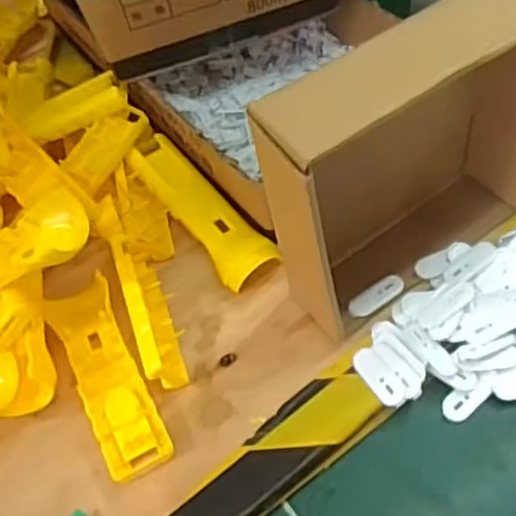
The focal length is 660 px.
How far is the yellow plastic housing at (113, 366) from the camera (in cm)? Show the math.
Endpoints: (74, 296), (146, 469)
Real size ≈ 13.8 cm
Size in pixels = √((146 - 74)² + (469 - 296)²) = 187 px
Distance = focal length · real size / size in pixels = 660 · 13.8 / 187 = 48.7 cm
